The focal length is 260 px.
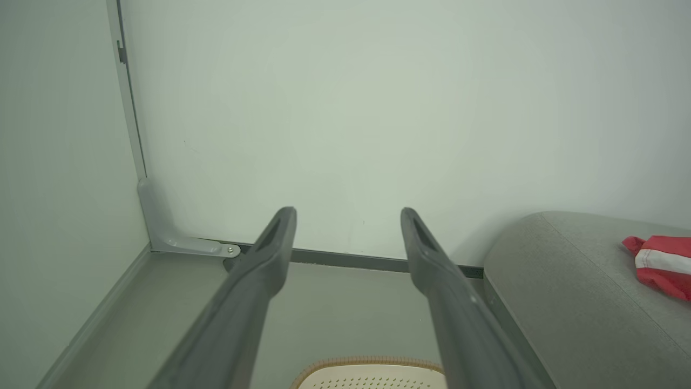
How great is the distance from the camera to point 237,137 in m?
0.570

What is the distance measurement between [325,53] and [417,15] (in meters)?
0.181

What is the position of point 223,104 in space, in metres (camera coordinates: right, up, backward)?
(-0.256, 0.211, -0.530)

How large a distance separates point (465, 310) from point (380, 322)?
65.0cm

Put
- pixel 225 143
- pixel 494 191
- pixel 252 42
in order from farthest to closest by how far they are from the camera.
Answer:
pixel 494 191 → pixel 225 143 → pixel 252 42

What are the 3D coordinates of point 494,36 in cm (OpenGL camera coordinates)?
(28.4, 32.7, -48.7)

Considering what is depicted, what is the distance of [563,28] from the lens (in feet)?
1.575

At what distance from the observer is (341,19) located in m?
0.463

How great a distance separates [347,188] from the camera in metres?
0.657

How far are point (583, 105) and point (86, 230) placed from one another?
103.2 cm

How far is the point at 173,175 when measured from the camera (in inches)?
23.92

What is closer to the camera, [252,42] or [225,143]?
[252,42]

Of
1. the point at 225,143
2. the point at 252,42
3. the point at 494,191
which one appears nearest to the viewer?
the point at 252,42

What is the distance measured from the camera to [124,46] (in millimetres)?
454

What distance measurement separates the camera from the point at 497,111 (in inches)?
22.32

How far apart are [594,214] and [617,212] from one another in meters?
0.074

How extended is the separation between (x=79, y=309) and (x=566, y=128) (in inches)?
41.87

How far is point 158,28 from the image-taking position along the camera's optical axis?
45.1 centimetres

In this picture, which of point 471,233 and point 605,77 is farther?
point 471,233

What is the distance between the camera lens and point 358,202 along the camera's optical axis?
0.682 meters

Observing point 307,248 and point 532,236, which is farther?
point 307,248

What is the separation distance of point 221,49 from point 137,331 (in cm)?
59.2

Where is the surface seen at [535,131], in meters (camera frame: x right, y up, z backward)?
(0.439, 0.174, -0.595)
